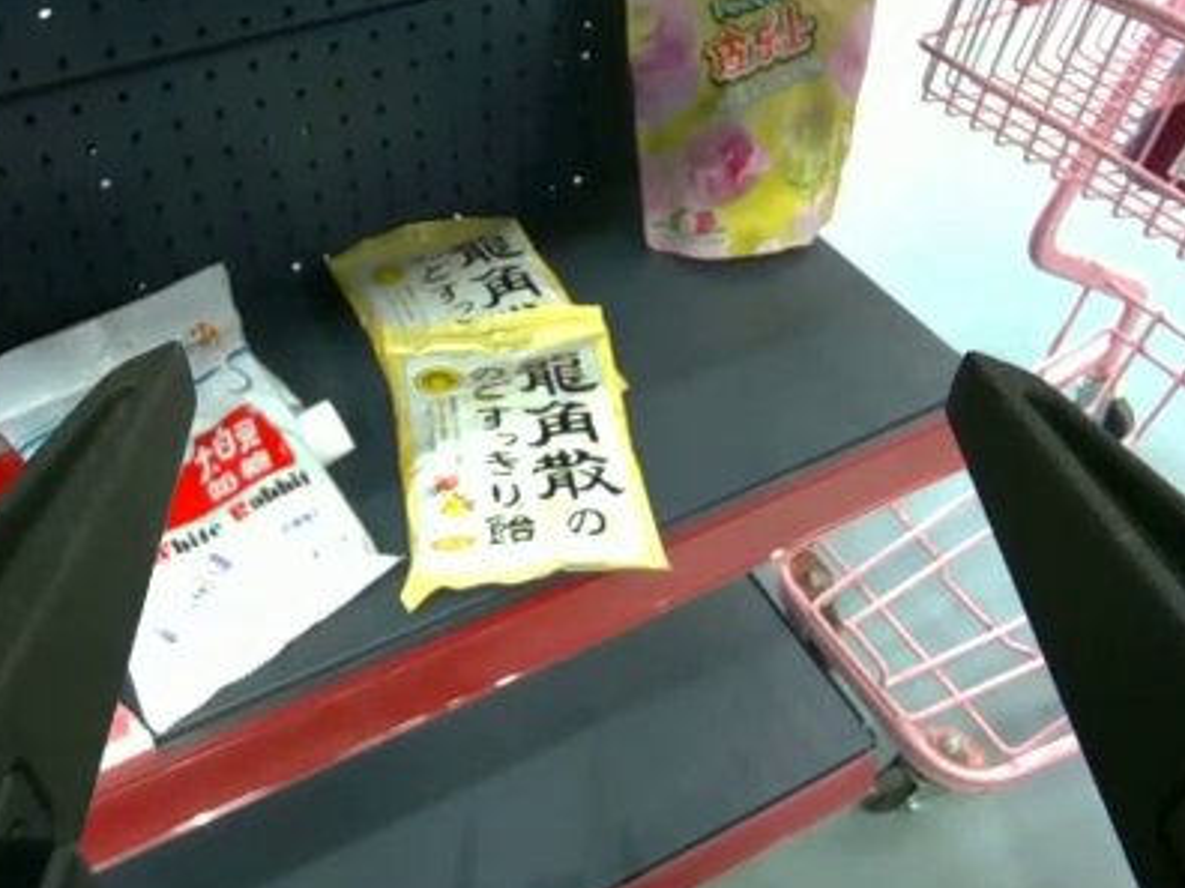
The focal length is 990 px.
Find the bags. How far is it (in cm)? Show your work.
Position in the image: (507, 426)
Edges: (401, 470), (626, 432)
Size in the image = √((626 - 401)² + (470 - 432)²) = 228 px
Physical size ≈ 12.3 cm
Depth = focal length · physical size / size in the image = 990 · 12.3 / 228 = 53.4 cm
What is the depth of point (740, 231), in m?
0.657
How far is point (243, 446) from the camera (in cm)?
50.3
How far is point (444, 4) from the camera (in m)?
0.588
